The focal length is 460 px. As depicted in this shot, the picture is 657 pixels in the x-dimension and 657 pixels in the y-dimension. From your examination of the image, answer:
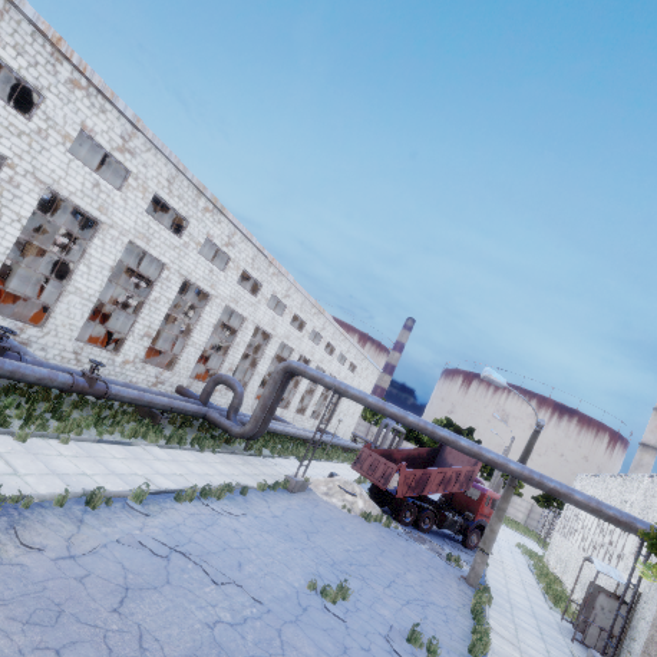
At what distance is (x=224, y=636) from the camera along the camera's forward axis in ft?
25.7

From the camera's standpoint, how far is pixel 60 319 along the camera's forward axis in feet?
60.3

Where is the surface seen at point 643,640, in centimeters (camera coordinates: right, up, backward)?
(1097, -1101, -1776)

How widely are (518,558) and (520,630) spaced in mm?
20725

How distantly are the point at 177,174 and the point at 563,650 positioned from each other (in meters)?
24.8

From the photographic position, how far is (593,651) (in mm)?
17103

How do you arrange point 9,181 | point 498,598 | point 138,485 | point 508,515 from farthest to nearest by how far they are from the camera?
point 508,515, point 498,598, point 9,181, point 138,485

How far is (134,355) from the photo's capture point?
75.0ft

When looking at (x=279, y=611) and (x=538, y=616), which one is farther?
(x=538, y=616)

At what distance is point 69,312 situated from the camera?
18630 millimetres

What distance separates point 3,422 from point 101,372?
10.5 meters

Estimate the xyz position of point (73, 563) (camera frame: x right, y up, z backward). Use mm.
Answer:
(-4377, -4002, -7533)

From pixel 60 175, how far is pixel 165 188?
5.26m

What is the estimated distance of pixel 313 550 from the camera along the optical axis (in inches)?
570

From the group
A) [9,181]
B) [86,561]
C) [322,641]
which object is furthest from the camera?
[9,181]

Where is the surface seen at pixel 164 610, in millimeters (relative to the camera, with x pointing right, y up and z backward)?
(-2813, -4757, -7631)

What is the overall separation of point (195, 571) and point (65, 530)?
9.04 ft

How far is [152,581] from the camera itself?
8.25m

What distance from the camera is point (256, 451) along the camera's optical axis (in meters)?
24.4

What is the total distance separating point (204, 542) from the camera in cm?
1094

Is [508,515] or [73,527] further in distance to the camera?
[508,515]

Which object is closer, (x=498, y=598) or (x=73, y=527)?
(x=73, y=527)

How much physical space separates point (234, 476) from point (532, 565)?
28014 mm
